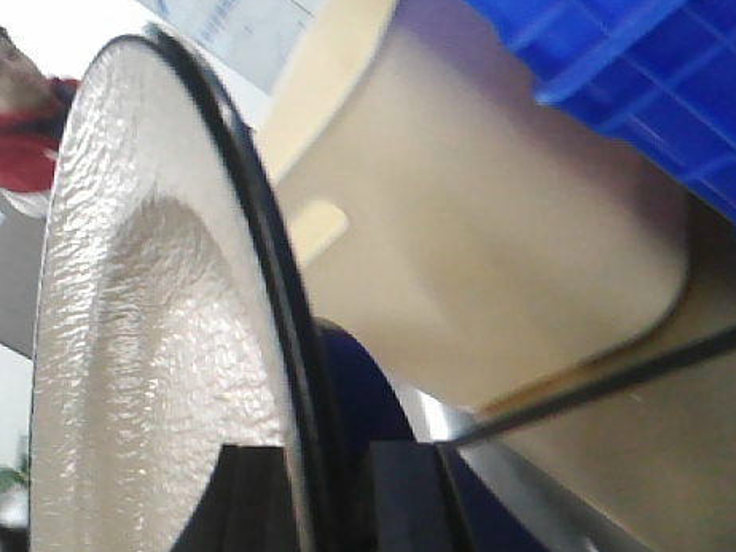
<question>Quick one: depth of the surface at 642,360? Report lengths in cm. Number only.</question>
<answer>43.7</answer>
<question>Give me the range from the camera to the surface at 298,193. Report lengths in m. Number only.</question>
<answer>0.422</answer>
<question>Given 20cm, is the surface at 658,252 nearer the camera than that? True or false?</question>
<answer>False</answer>
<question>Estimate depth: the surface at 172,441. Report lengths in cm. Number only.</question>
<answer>21.2</answer>
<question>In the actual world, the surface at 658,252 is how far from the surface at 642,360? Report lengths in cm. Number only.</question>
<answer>6.0</answer>
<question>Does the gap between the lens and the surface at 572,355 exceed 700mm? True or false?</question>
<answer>False</answer>
